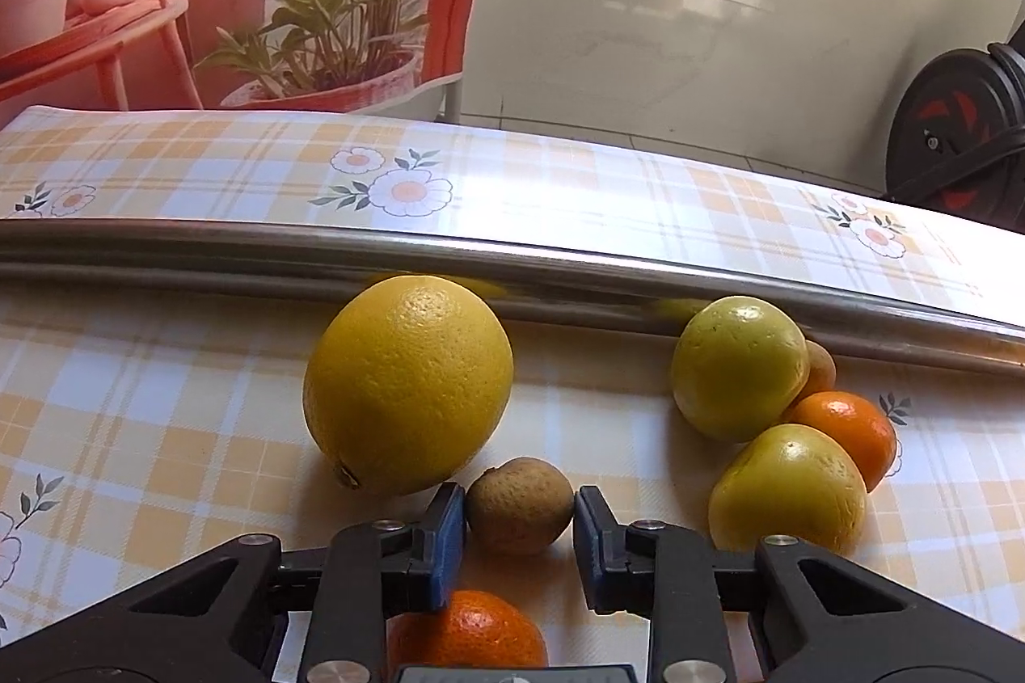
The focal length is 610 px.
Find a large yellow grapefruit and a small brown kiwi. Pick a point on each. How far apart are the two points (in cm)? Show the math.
Large yellow grapefruit: at (411, 385), depth ≈ 14.3 cm
Small brown kiwi: at (520, 508), depth ≈ 14.6 cm
Gap in the image plane ≈ 4.0 cm
Depth gap = 14.6 - 14.3 = 0.3 cm
Total distance = sqrt(gap in the image plane^2 + depth gap^2) = sqrt(4.0^2 + 0.3^2) = 4.0 cm
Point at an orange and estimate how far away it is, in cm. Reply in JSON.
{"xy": [467, 634], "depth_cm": 12.0}
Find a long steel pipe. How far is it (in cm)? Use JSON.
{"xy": [204, 257], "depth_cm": 20.0}
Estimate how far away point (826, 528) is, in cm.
14.3
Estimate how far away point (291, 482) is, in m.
0.17
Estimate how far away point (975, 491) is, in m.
0.20
